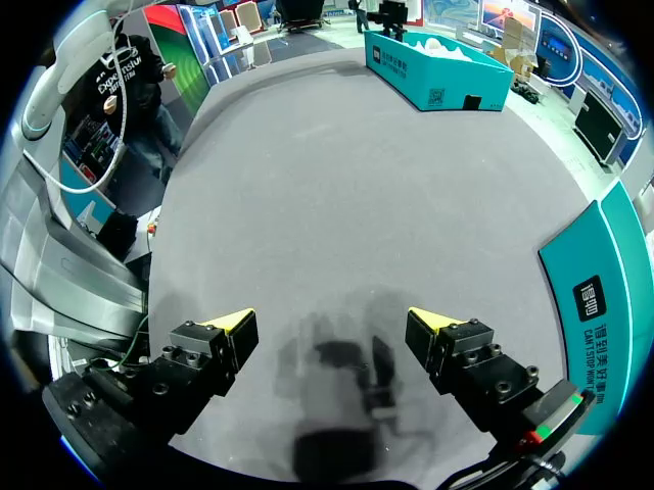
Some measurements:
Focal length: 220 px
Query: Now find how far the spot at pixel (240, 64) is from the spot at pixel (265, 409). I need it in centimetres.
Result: A straight line from the spot at pixel (265, 409) to the spot at pixel (240, 64) would be 541.8cm long.
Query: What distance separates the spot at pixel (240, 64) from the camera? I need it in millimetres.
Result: The spot at pixel (240, 64) appears at a camera distance of 3363mm.
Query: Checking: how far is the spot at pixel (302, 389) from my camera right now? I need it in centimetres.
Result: From the lens, the spot at pixel (302, 389) is about 19.2cm away.
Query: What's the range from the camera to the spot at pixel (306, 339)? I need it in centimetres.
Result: Measured from the camera, the spot at pixel (306, 339) is 22.1cm away.
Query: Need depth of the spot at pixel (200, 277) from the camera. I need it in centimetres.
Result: Looking through the camera, the spot at pixel (200, 277) is about 27.2cm away.
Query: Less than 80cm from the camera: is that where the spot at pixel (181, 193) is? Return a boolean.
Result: True
